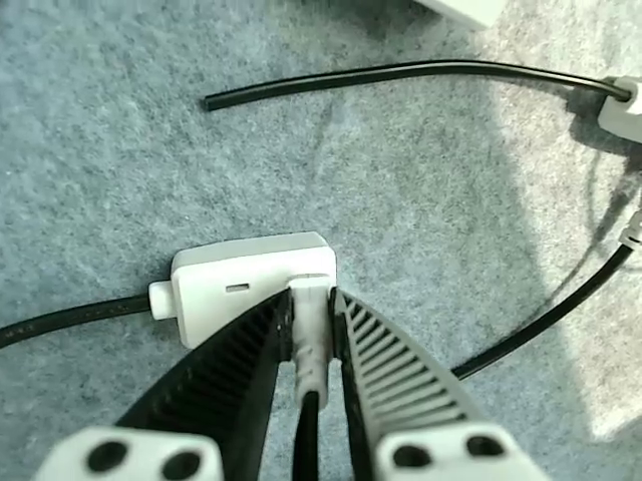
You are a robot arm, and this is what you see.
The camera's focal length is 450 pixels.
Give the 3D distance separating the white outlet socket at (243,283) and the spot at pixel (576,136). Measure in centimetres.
12.6cm
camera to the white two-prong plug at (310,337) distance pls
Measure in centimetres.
12.8cm
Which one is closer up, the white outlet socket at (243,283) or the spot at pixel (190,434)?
The spot at pixel (190,434)
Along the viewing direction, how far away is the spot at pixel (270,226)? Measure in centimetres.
14.5cm
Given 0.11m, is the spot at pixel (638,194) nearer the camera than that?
No
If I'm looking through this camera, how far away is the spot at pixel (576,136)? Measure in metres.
0.160m
